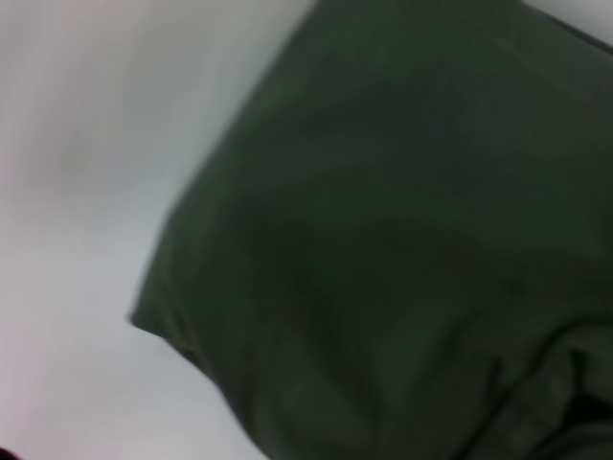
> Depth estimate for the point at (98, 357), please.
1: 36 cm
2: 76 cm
1
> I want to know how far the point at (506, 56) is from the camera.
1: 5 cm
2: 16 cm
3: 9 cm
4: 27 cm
4
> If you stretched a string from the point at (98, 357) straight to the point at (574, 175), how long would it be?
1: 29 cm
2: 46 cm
1
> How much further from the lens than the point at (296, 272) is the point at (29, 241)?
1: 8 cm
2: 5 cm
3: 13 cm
1
